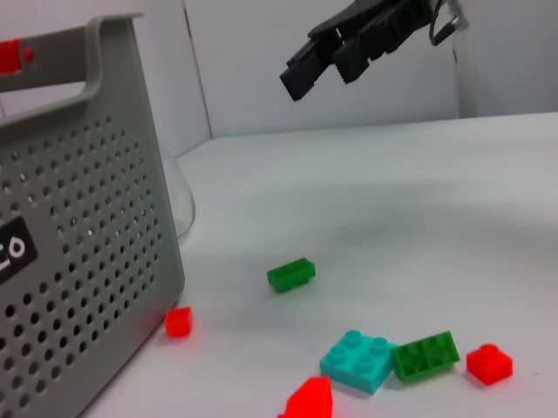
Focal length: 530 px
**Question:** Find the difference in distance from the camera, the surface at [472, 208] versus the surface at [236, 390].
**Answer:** 169 millimeters

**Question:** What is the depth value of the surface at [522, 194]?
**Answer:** 462 millimeters

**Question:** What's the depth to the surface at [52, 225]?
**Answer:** 258 millimeters

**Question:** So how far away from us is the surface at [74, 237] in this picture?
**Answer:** 272 millimeters

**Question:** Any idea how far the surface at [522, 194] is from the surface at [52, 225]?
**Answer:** 381 millimeters

